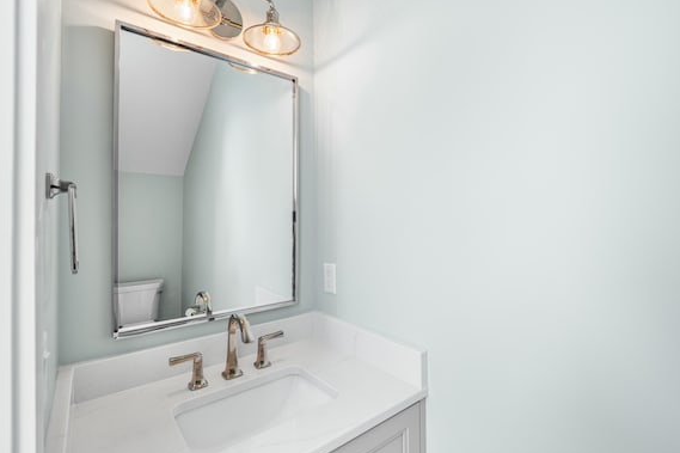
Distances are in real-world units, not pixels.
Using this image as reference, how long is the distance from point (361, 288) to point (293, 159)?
0.61m

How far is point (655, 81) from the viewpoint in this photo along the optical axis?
1.97ft

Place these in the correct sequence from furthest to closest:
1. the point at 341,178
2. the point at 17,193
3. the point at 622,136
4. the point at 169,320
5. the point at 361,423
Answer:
the point at 341,178 → the point at 169,320 → the point at 361,423 → the point at 622,136 → the point at 17,193

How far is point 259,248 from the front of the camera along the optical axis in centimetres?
129

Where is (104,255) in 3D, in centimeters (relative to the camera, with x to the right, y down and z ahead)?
(-70, 8, 94)

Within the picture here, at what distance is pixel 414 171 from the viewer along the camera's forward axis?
1.03m

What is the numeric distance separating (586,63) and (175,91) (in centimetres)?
116

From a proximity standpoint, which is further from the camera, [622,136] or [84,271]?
[84,271]

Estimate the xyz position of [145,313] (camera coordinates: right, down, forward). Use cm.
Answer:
(-61, 27, 101)

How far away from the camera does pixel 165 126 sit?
3.48ft

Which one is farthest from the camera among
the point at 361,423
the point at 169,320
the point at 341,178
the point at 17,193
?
the point at 341,178

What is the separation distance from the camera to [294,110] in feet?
4.41

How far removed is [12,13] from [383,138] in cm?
95

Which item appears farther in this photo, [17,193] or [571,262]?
[571,262]

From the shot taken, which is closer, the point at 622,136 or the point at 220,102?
the point at 622,136

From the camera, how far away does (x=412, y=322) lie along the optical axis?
3.42 ft

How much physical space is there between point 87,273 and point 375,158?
3.15 ft

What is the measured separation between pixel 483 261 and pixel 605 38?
0.55 m

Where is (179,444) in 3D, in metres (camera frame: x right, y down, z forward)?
(-0.37, 0.50, 0.76)

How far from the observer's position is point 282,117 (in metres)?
1.33

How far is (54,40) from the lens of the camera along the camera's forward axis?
0.69 m

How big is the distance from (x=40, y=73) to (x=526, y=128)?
0.91 m

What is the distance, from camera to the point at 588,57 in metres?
0.67
